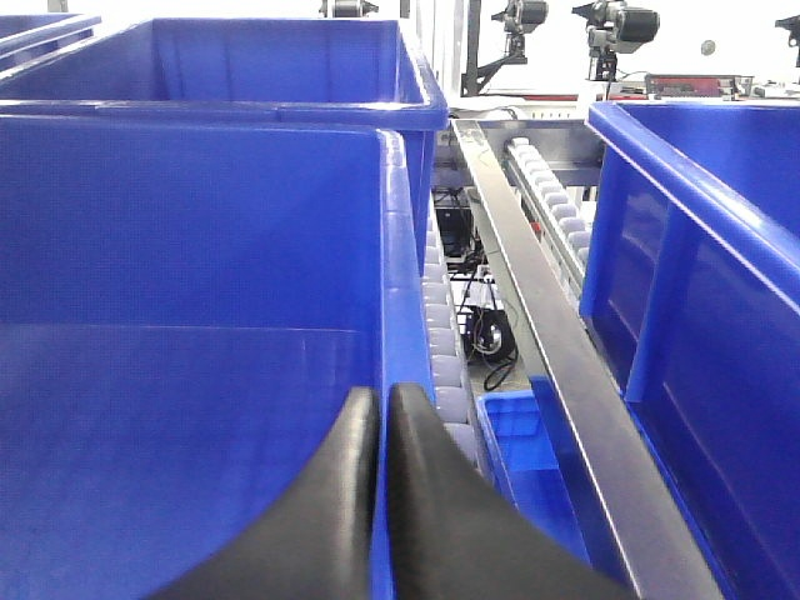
Tell me which way, left or right, the TCP should go for the bright blue plastic block @ column 690, row 303.
right

